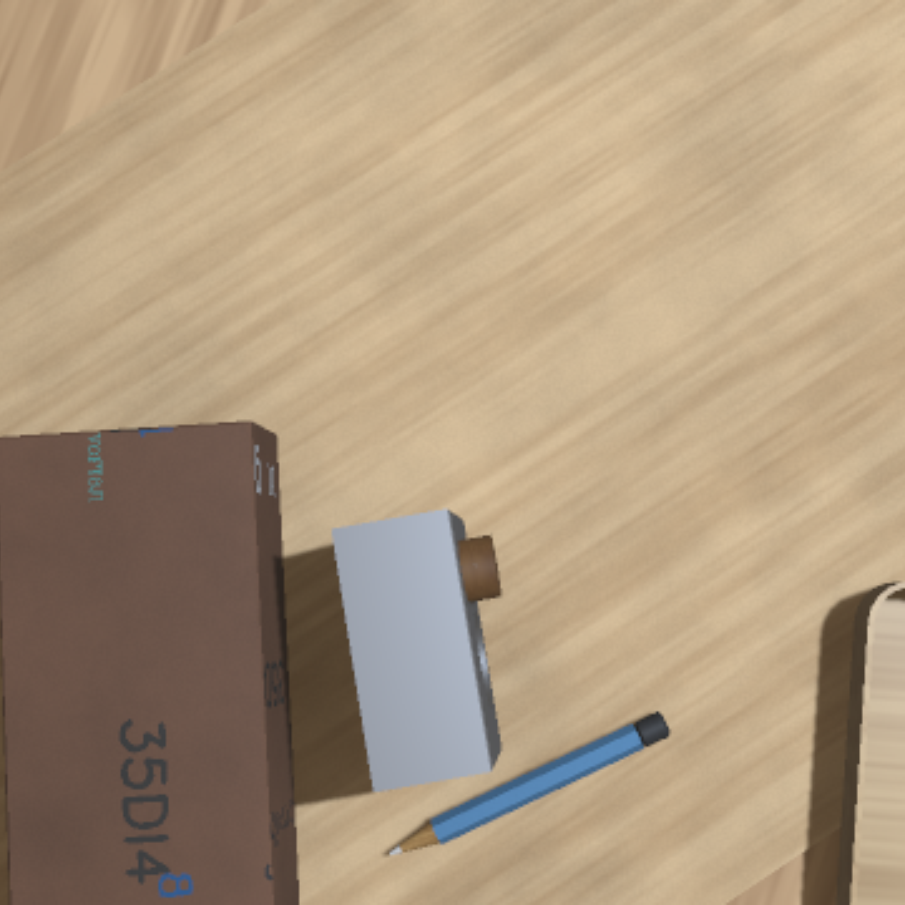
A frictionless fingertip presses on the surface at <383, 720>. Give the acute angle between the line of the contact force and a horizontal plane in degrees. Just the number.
90
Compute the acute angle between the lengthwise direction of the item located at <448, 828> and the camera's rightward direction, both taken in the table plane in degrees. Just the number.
25
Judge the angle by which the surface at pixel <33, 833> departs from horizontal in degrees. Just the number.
0
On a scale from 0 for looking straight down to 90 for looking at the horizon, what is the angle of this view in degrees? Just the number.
7
